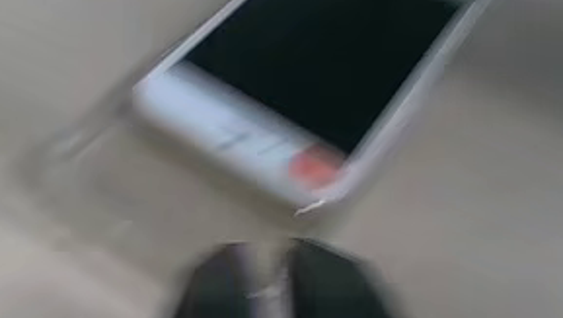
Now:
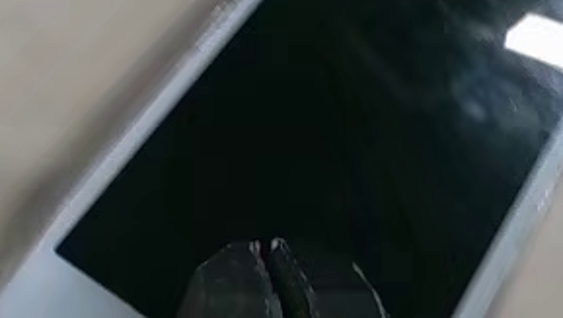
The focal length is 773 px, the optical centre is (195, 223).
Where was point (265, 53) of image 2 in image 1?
[208, 62]
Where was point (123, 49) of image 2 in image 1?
[129, 47]
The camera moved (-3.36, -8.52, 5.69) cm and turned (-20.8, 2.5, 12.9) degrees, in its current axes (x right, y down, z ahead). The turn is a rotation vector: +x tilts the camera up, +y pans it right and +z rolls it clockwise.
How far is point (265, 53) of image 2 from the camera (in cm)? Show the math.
Match in image 1: (208, 62)
Lens distortion: small
Corrected for the turn = (208, 62) rotated by (20.8, -2.5, -12.9) degrees = (96, -263)
Parallax in y = -263 - 53 = -316 px
Pixels from centre = -263 - 223 = -486 px
Depth = (focal length × move down - pixels from centre × move ahead) / parallax = (773 × (-8.52) - (-486) × 5.69) / (-316) = (-6585.96 - (-2765.34)) / (-316) = -3820.62 / (-316) = 12.1 cm
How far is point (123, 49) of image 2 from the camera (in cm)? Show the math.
Match in image 1: (129, 47)
Lens distortion: small
Corrected for the turn = (129, 47) rotated by (20.8, -2.5, -12.9) degrees = (1, -262)
Parallax in y = -262 - 49 = -311 px
Pixels from centre = -262 - 223 = -485 px
Depth = (focal length × move down - pixels from centre × move ahead) / parallax = (773 × (-8.52) - (-485) × 5.69) / (-311) = (-6585.96 - (-2759.65)) / (-311) = -3826.31 / (-311) = 12.3 cm
